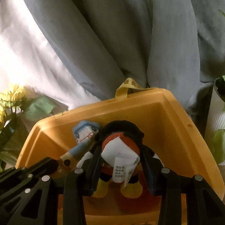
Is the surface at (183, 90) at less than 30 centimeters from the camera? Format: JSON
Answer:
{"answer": true}
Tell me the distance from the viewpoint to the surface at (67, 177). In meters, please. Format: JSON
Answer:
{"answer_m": 0.067}
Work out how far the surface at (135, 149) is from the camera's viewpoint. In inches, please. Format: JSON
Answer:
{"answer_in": 3.8}
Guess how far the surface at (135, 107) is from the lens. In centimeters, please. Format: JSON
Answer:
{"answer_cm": 19.0}
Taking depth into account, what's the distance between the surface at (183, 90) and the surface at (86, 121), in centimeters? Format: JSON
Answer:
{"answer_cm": 20.2}
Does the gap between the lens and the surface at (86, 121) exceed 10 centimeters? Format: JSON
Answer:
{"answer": true}
